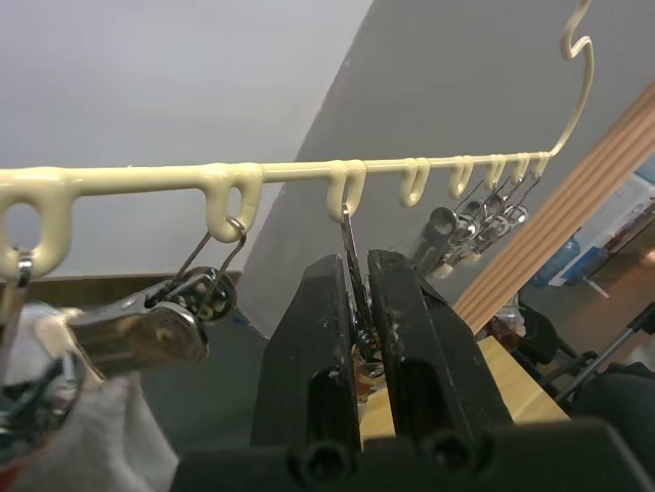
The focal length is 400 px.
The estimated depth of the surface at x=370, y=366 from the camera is 8.9 cm.
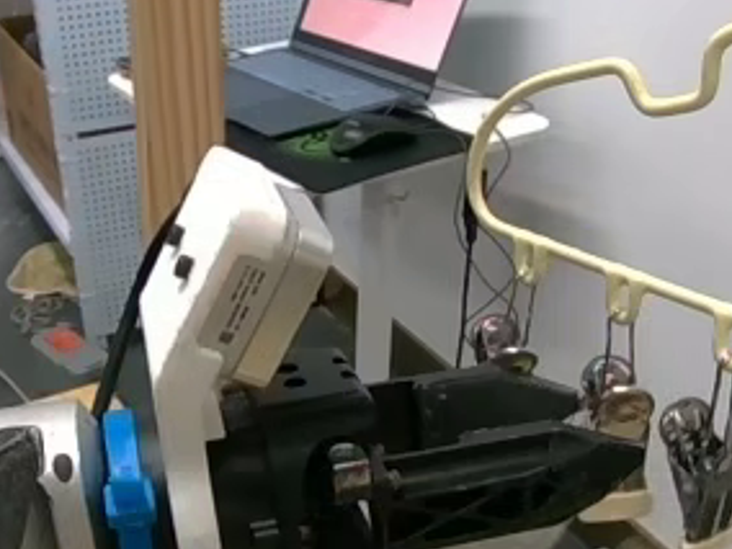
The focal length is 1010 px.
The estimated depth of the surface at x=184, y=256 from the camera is 23.0 cm.
